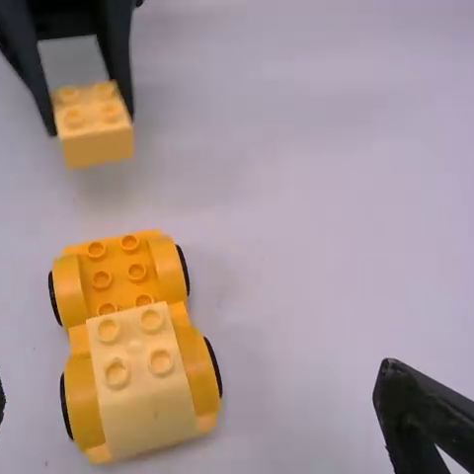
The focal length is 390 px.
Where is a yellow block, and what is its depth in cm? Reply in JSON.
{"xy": [145, 399], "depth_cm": 13.4}
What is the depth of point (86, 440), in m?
0.14
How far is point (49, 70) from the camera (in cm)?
29.4
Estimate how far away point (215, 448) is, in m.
0.16
